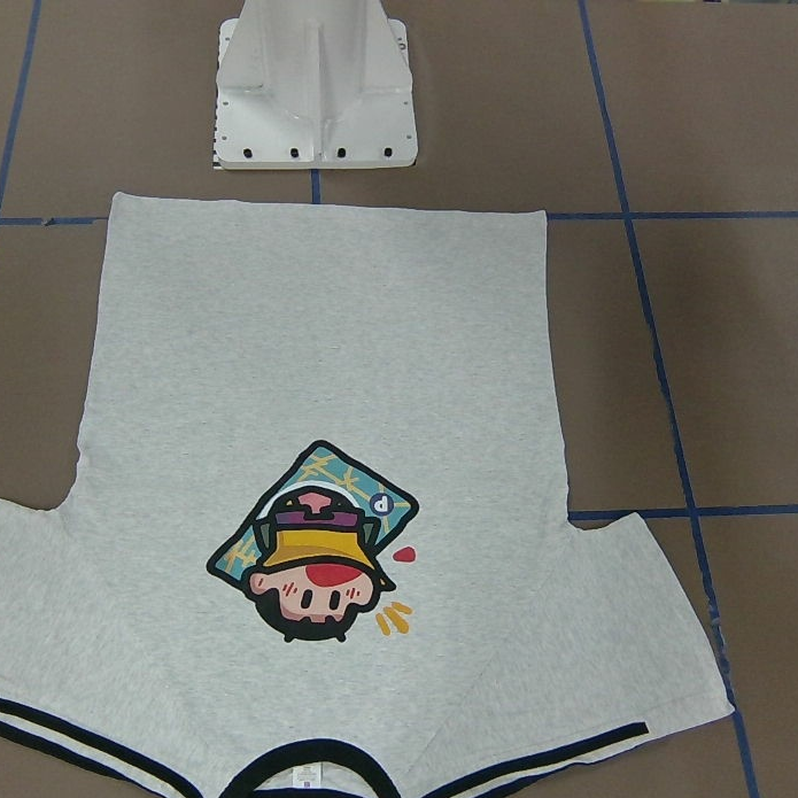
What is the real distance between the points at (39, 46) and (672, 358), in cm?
94.7
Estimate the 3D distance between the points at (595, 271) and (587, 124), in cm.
23.9
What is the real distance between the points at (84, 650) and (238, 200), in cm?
56.6
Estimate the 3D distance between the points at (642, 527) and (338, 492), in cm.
32.6
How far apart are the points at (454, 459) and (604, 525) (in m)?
0.174
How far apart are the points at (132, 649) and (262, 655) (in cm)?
12.6
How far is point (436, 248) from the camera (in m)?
0.984
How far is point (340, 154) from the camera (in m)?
1.025
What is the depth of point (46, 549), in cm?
80.9
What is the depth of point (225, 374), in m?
0.897
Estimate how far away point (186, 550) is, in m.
0.813
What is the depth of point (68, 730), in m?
0.733
